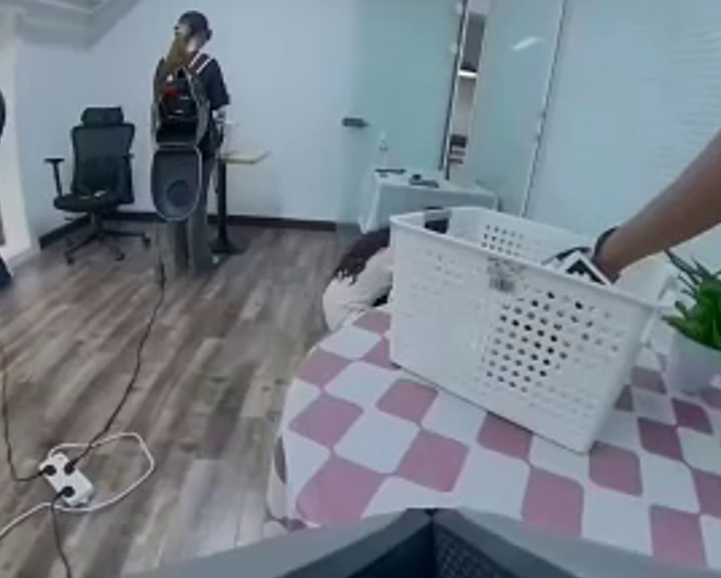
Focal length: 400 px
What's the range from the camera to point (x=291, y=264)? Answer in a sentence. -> Its depth is about 10.1 feet.
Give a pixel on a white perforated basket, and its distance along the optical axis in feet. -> (x=509, y=334), 1.5 feet
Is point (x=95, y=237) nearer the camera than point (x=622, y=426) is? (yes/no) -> no
